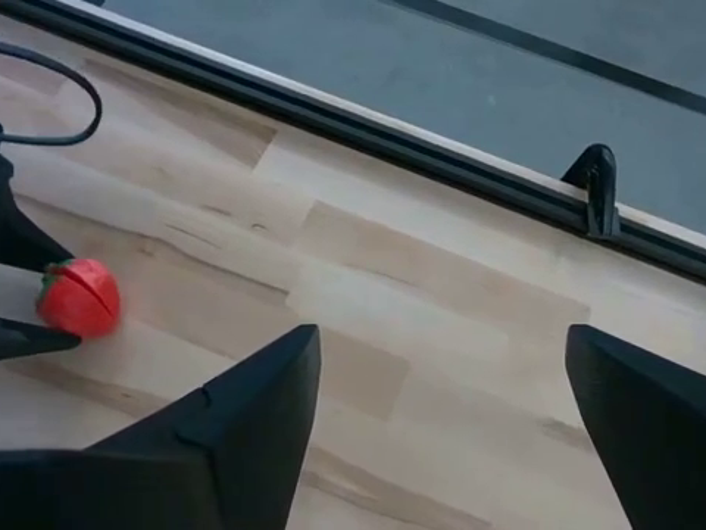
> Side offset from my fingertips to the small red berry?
21.6 cm left
